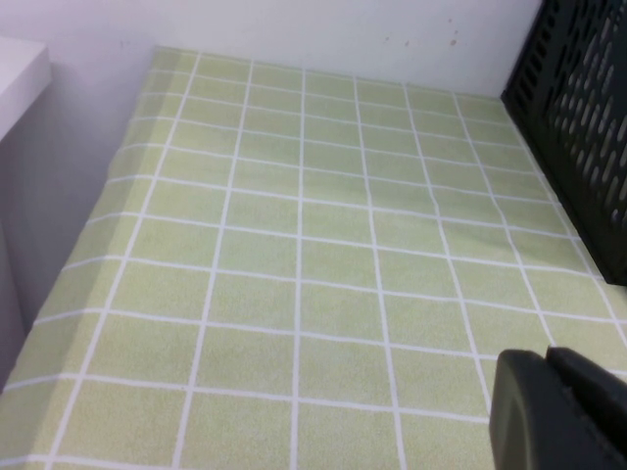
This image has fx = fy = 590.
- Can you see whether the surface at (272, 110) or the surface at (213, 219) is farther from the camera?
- The surface at (272, 110), I'd say.
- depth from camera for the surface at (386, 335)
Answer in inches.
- The camera is 13.0 in from the surface at (386, 335).
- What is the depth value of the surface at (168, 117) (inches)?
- I'd say 19.1 in.
